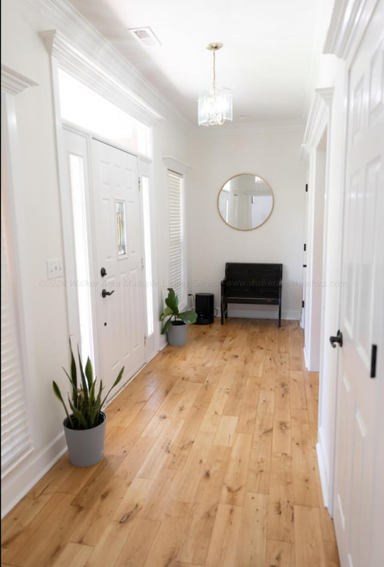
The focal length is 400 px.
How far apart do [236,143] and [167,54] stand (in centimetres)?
260

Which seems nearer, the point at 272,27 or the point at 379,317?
the point at 379,317

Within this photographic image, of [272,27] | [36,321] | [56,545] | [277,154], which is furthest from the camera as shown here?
[277,154]

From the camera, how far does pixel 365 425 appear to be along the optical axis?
1.21 metres

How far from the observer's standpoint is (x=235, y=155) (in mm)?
5582

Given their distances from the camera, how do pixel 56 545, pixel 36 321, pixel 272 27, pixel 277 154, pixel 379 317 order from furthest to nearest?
pixel 277 154 → pixel 272 27 → pixel 36 321 → pixel 56 545 → pixel 379 317

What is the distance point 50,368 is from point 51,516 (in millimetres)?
765

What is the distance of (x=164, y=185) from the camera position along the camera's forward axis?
14.7 ft

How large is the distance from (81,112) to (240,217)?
3250 mm

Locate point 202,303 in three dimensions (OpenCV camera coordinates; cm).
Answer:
(14, 28, 548)

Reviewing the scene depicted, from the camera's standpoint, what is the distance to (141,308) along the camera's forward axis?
384 cm

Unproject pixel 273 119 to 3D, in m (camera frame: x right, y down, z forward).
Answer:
(1.06, -2.13, 5.18)

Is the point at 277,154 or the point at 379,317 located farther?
the point at 277,154

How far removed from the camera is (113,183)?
312 cm

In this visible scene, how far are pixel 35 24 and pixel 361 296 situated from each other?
2.13 m

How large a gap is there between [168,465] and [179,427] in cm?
44

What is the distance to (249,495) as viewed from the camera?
2092mm

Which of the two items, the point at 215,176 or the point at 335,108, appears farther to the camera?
the point at 215,176

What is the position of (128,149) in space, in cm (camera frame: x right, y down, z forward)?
(-54, -114, 338)

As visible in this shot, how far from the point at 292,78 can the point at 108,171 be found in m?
1.97

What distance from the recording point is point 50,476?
2252 mm

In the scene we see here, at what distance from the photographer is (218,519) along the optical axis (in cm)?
192

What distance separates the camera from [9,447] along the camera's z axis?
1858 millimetres
